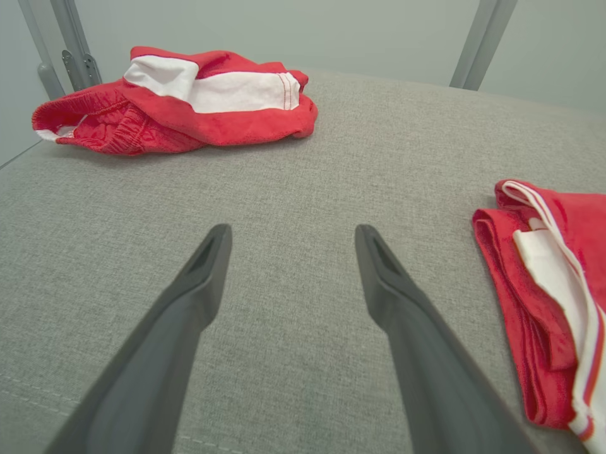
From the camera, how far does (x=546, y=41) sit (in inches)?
25.26

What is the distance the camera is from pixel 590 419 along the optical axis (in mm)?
136

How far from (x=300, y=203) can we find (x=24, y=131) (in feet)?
2.758

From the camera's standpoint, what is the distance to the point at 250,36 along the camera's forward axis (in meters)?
0.718

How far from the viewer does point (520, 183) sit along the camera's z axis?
20.6 centimetres

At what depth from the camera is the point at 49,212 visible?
0.677ft

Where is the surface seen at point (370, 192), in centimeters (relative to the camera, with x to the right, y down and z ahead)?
(5.1, -2.7, 23.8)

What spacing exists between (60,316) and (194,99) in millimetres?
182

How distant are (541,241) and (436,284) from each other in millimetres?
66

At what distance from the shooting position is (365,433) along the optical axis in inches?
5.88

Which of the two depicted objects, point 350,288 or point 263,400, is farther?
point 350,288

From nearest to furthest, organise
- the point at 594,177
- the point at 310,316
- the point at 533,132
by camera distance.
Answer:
the point at 310,316, the point at 594,177, the point at 533,132

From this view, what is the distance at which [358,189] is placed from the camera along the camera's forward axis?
0.239 metres

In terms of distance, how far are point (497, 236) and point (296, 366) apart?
0.146m

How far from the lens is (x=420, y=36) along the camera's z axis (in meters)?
0.668

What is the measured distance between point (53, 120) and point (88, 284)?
0.172 metres

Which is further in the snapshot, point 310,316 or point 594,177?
point 594,177

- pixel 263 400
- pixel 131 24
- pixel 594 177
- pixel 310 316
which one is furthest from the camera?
pixel 131 24

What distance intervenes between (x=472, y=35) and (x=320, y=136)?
60.2cm

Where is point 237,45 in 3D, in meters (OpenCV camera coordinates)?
(-0.160, -0.452, 0.736)

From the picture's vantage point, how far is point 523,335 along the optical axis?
170 mm

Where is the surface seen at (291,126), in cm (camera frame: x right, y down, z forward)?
(-0.9, -8.7, 26.4)
